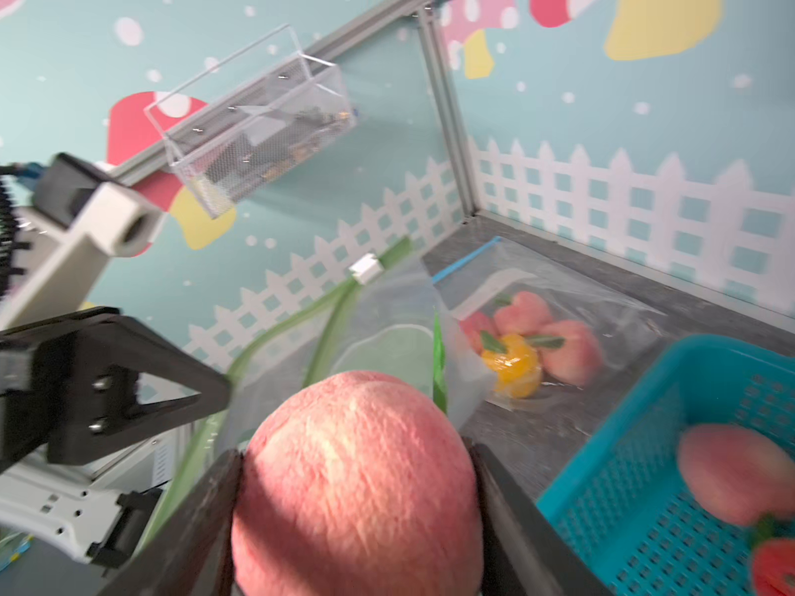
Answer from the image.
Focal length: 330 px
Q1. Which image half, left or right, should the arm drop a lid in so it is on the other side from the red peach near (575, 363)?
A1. Left

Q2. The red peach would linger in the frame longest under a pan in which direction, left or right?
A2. Right

